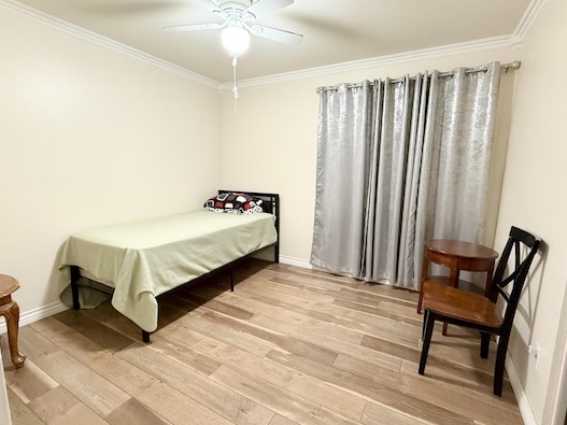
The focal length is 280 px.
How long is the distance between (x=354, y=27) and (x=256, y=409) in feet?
8.76

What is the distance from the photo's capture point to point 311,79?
10.3ft

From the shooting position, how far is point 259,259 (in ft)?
12.5

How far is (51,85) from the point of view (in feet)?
7.27

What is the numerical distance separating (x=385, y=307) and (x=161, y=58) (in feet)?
10.8

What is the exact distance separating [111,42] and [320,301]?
3.01 meters

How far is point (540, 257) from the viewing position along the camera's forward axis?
1446 mm

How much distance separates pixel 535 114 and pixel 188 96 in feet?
10.6

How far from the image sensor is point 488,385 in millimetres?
1638

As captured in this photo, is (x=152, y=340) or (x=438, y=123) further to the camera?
(x=438, y=123)

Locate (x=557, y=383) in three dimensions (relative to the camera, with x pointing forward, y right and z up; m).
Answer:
(1.20, 1.18, -0.73)

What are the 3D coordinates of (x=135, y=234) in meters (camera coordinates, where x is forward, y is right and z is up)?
(2.38, -1.23, -0.18)

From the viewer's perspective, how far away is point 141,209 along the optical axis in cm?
297

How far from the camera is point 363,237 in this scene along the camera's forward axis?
119 inches

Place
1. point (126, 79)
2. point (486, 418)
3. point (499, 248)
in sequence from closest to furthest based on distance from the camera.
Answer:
point (486, 418) < point (499, 248) < point (126, 79)

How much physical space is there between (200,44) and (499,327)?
306 cm

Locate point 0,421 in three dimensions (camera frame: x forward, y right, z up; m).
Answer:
(0.43, -0.42, -0.31)

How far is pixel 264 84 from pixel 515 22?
7.96 ft

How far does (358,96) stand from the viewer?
285 centimetres

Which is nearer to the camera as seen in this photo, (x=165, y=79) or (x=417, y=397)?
(x=417, y=397)

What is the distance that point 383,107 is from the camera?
272 cm

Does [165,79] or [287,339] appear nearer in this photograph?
[287,339]

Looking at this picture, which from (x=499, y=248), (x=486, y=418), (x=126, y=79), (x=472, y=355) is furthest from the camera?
(x=126, y=79)
